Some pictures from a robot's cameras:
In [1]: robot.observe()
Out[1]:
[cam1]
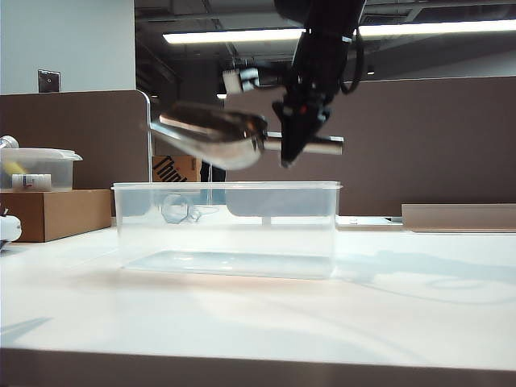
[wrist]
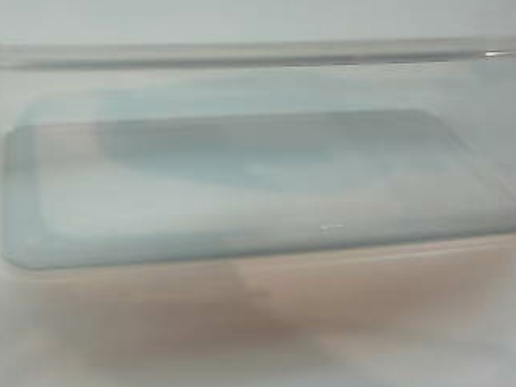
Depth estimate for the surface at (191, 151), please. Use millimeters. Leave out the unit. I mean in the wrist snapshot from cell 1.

290

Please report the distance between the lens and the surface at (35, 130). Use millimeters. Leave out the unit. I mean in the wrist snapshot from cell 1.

267

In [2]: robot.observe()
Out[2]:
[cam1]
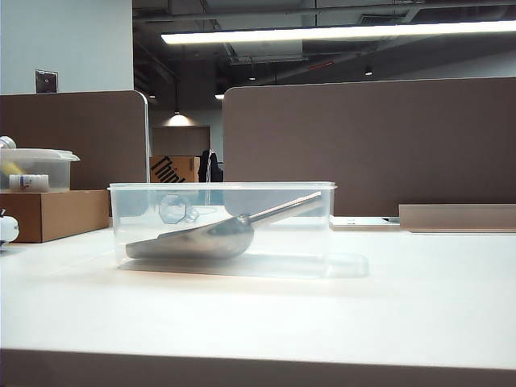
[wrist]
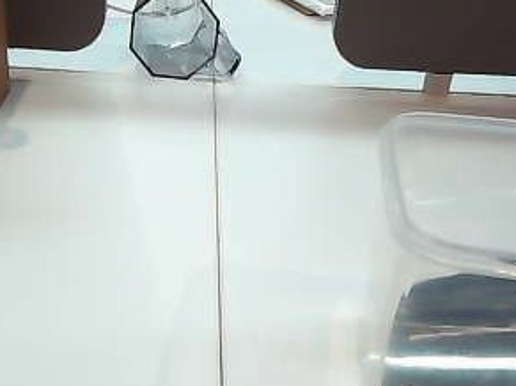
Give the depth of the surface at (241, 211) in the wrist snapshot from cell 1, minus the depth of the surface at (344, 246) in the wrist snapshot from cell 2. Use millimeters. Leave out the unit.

-159

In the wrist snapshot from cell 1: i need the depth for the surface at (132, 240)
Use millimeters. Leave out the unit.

313

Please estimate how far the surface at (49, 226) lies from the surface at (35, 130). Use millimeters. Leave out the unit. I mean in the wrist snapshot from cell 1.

50

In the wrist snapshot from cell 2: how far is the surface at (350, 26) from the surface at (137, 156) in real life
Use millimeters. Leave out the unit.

232

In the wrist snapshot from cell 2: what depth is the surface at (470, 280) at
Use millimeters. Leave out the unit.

294

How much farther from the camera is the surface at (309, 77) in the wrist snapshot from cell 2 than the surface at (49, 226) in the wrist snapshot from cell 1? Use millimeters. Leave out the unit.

462

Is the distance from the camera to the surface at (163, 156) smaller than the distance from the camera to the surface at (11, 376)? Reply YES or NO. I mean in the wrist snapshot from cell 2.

NO

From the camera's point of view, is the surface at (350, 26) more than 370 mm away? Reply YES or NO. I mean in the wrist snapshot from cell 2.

YES

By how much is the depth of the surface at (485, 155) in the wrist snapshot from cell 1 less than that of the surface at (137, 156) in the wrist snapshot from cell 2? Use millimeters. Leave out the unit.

235

